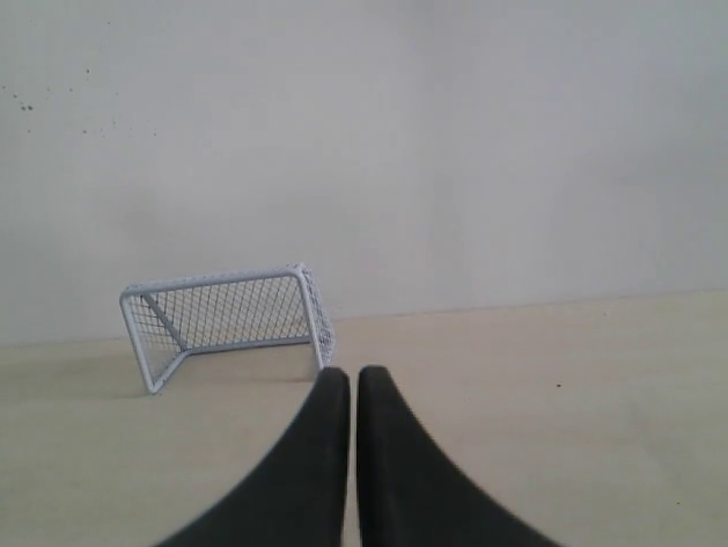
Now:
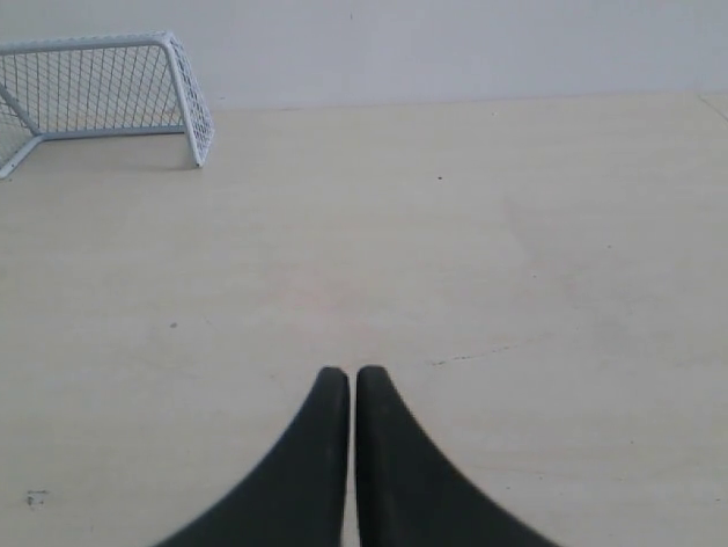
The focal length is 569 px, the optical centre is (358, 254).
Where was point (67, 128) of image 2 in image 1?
[210, 342]
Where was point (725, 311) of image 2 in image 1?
out of view
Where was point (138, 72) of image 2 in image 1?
[271, 292]
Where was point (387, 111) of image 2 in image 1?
[496, 315]
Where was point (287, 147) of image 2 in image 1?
[402, 355]
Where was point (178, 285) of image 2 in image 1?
hidden
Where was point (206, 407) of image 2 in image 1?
out of view
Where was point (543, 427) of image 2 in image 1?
out of view
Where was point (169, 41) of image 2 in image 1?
[301, 270]
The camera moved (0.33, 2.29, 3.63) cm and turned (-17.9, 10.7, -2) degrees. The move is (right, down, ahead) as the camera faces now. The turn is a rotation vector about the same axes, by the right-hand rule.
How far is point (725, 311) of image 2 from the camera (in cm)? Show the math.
In image 1: out of view, so can't triangulate
Estimated depth ~ 36.8 cm
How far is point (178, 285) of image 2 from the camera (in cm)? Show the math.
In image 1: hidden, so can't triangulate
Estimated depth ~ 42.0 cm
